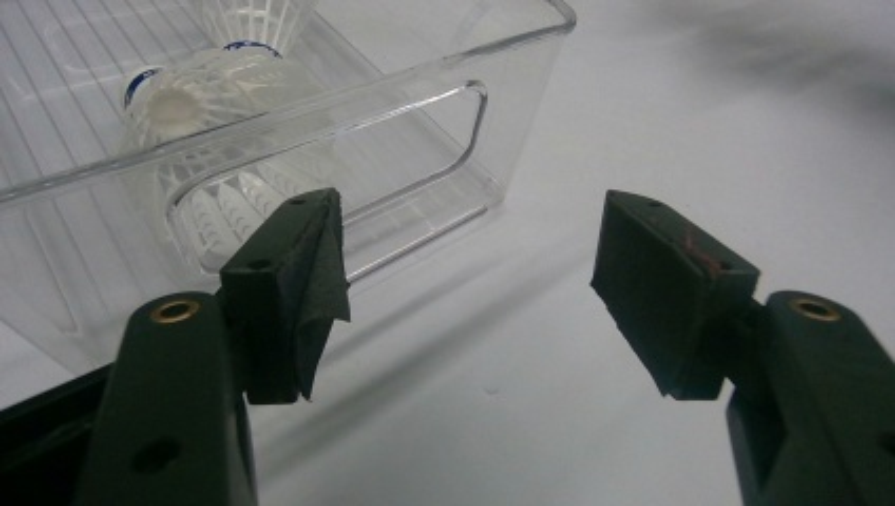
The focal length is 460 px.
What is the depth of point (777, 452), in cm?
6.0
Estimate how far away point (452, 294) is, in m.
0.163
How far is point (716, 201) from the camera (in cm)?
22.0
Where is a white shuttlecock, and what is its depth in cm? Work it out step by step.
Position in the image: (241, 22)
Edges: (203, 27), (302, 27)
Size in pixels = 302 - 203 = 99 px
True size ~ 3.9 cm
Distance = focal length * true size / size in pixels = 460 * 3.9 / 99 = 18.1 cm
